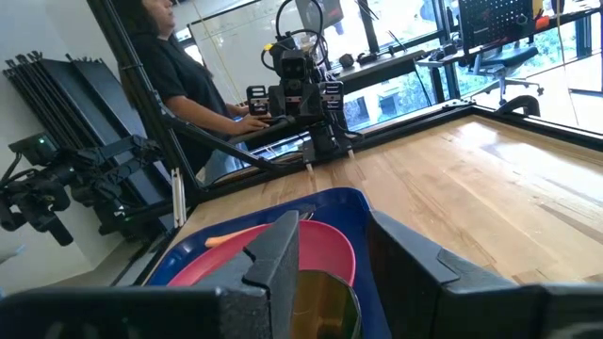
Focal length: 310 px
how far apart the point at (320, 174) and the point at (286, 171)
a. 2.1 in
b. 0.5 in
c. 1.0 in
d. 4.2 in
d
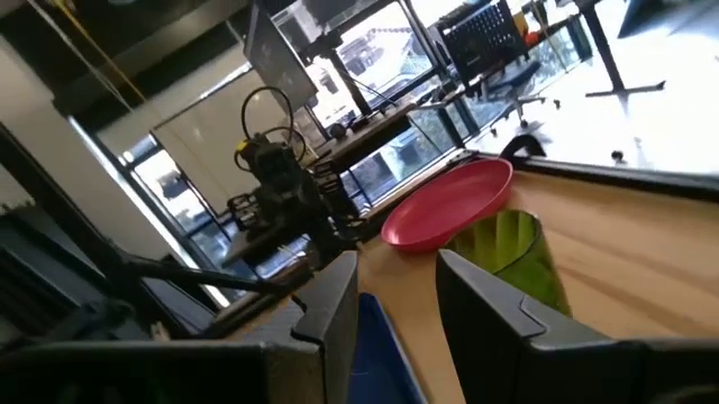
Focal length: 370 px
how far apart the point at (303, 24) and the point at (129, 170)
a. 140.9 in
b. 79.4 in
b
